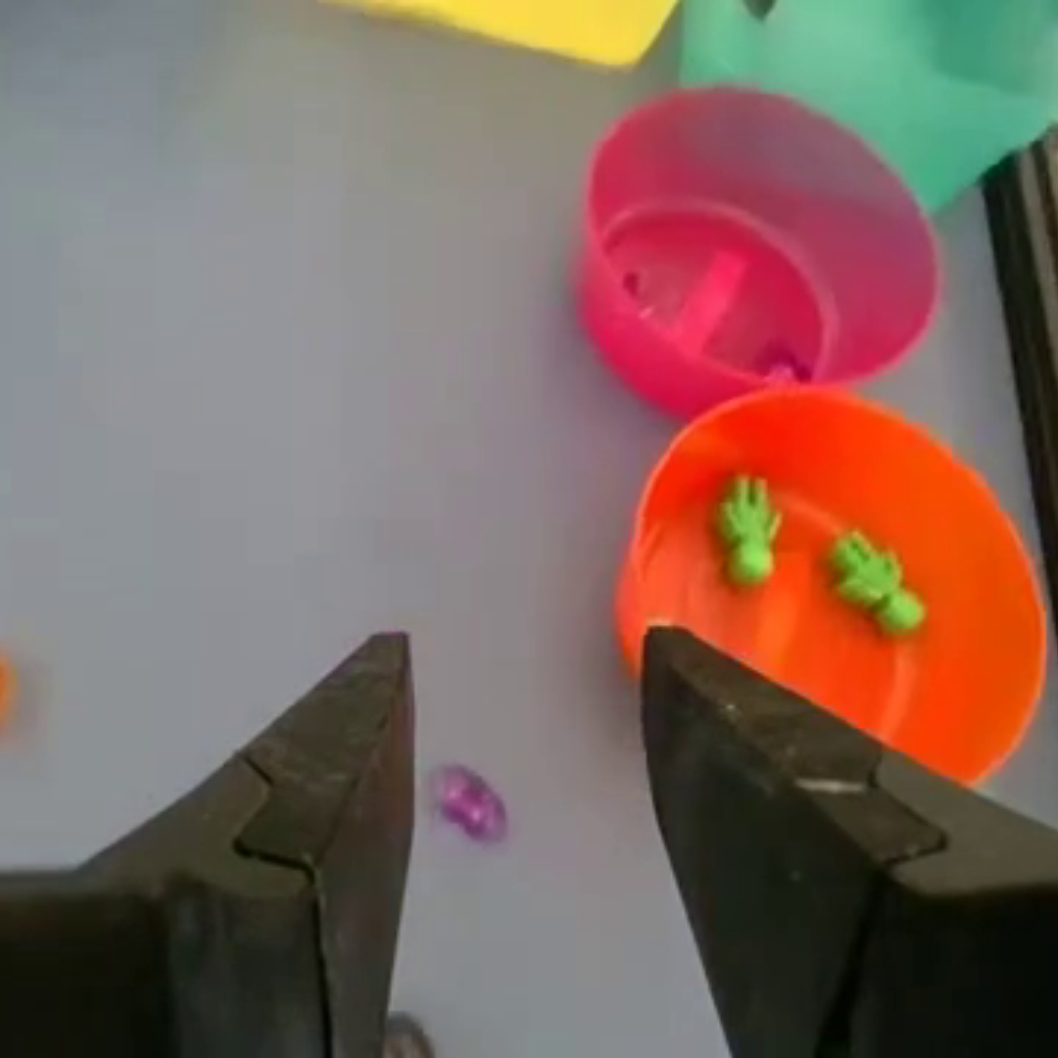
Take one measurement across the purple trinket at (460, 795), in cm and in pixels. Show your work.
Actual size ≈ 2.5 cm
Edge pixels: (437, 772), (504, 839)
Size in the image = sqrt((504 - 437)^2 + (839 - 772)^2) = 95 px
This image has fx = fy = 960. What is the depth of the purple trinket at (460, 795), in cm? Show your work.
Distance = focal length * actual size / size in the image = 960 * 2.5 / 95 = 25.3 cm
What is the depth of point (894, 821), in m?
0.063
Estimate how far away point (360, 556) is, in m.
0.284
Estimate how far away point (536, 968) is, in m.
0.248
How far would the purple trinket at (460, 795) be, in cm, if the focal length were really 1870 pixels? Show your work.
Distance = focal length * actual size / size in the image = 1870 * 2.5 / 95 = 49.2 cm
